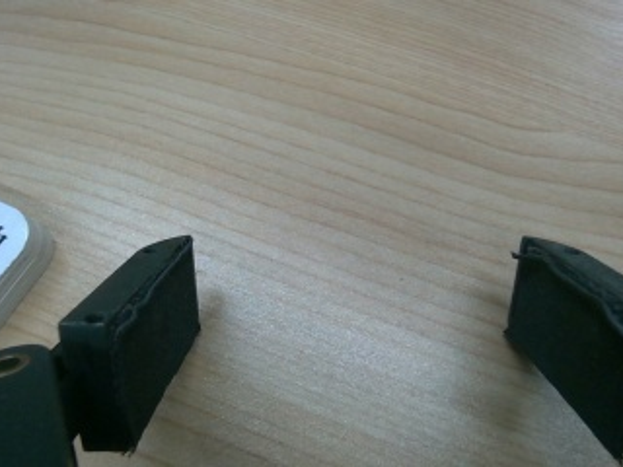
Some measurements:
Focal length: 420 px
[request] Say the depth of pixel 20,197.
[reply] The camera is separated from pixel 20,197 by 119 mm.
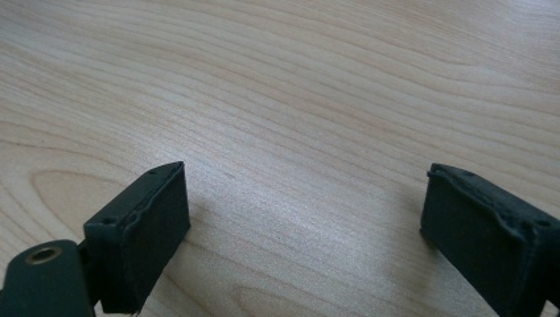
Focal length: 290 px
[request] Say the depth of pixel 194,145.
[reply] The camera is separated from pixel 194,145 by 113 mm.
